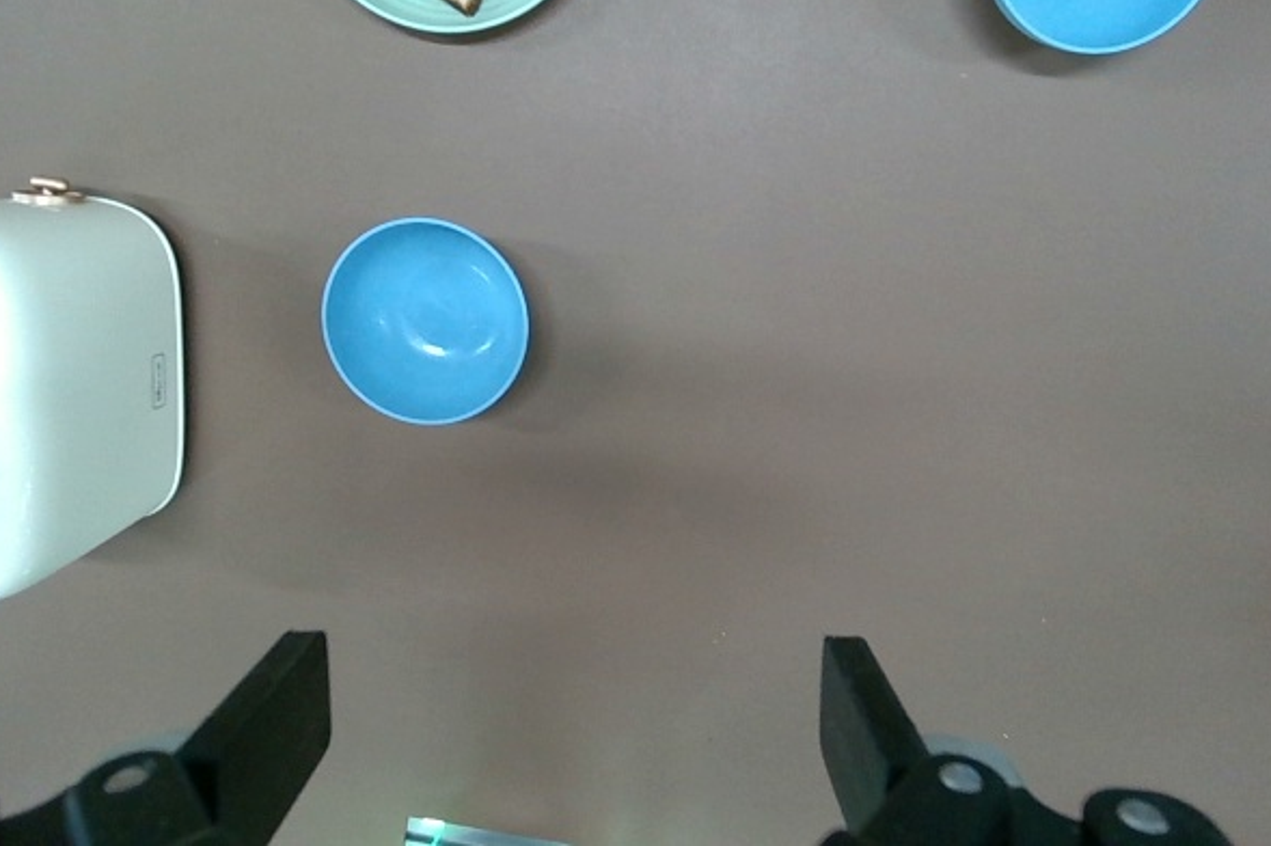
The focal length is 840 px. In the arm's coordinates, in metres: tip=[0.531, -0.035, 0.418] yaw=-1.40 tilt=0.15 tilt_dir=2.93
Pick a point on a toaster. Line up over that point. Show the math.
Toaster: pixel (57, 279)
Where the gripper would land: (652, 288)
Error right in the image ≈ -0.332 m
Error up in the image ≈ 0.029 m
Image right, in the arm's axes = (cos(yaw), sin(yaw)) = (cos(-1.40), sin(-1.40)) = (0.170, -0.985)
Image up, in the arm's axes = (-sin(yaw), cos(yaw)) = (0.985, 0.170)
Move = error right * image right + error up * image up = -0.332 * (0.170, -0.985) + 0.029 * (0.985, 0.170) = (-0.028, 0.332) m
Target = tip + move = (0.531, -0.035) + (-0.028, 0.332) = (0.503, 0.297) m
Distance to move = sqrt((-0.028)^2 + 0.332^2) = 0.333 m
Lined up already (within 0.02 m)? 0.333 >= 0.02, so no
